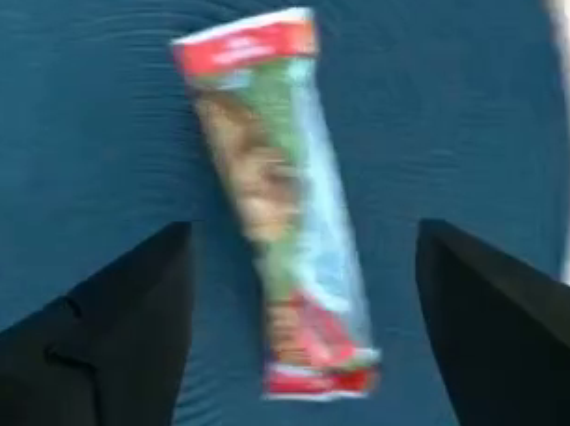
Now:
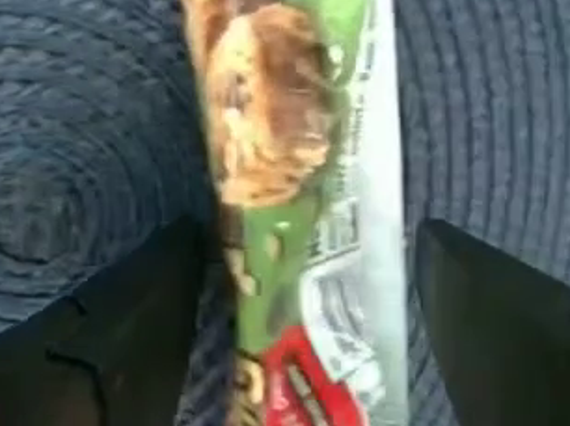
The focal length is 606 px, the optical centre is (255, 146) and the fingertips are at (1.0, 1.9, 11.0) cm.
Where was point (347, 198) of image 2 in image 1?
[313, 221]
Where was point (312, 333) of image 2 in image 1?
[309, 289]
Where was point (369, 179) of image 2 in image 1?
[323, 210]
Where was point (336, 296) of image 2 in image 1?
[320, 269]
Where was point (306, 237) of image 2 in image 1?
[296, 244]
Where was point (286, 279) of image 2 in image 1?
[289, 266]
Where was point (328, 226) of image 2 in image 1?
[305, 235]
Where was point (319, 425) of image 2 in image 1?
[321, 330]
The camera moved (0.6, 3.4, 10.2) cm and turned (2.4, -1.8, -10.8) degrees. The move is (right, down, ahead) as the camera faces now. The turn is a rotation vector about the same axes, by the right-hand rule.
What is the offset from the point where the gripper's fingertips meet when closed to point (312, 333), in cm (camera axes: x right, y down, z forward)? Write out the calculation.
Match in image 1: (309, 289)
Lens distortion: too large to triangulate
Depth ≈ 9.5 cm
Right of the camera = (x - centre x) · depth / focal length = (312 - 255) · 9.5 / 606 = 0.9 cm
Down from the camera = (y - centre y) · depth / focal length = (333 - 146) · 9.5 / 606 = 2.9 cm
Offset = (right, down, depth) - fingertips = (0.9, 2.9, 9.5) - (1.0, 1.9, 11.0) = (-0.1, 1.0, -1.5) cm
Between the fingers? yes
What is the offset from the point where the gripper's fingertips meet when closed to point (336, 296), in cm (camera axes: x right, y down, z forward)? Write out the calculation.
Match in image 1: (320, 269)
Lens distortion: too large to triangulate
Depth ≈ 9.5 cm
Right of the camera = (x - centre x) · depth / focal length = (336 - 255) · 9.5 / 606 = 1.3 cm
Down from the camera = (y - centre y) · depth / focal length = (296 - 146) · 9.5 / 606 = 2.4 cm
Offset = (right, down, depth) - fingertips = (1.3, 2.4, 9.5) - (1.0, 1.9, 11.0) = (0.3, 0.5, -1.5) cm
Between the fingers? yes
